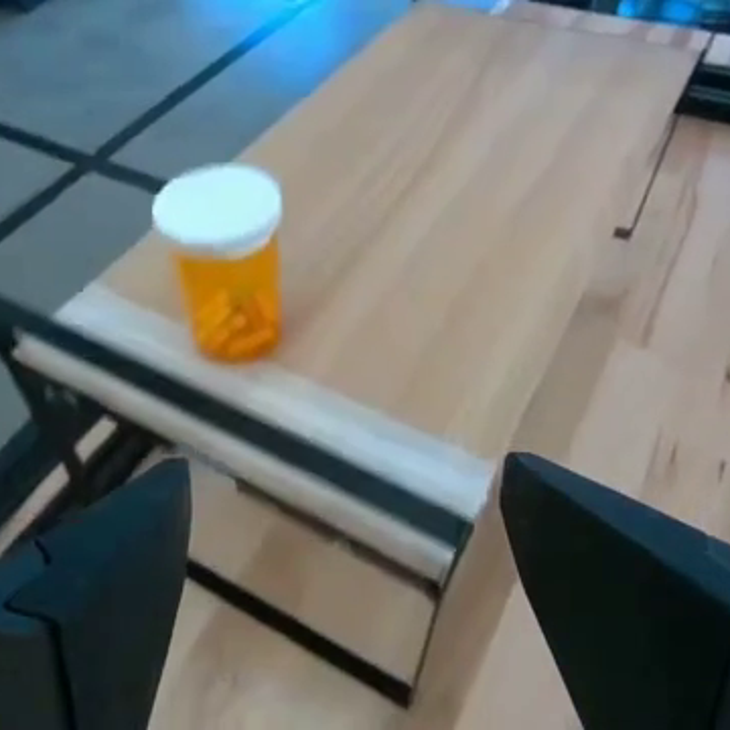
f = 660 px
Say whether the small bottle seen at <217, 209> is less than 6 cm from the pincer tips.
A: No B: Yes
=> A
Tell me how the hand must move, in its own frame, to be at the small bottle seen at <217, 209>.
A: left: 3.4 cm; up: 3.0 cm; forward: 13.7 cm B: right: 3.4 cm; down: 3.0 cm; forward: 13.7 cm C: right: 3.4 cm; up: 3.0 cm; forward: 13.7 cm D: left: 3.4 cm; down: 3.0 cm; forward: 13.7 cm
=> A
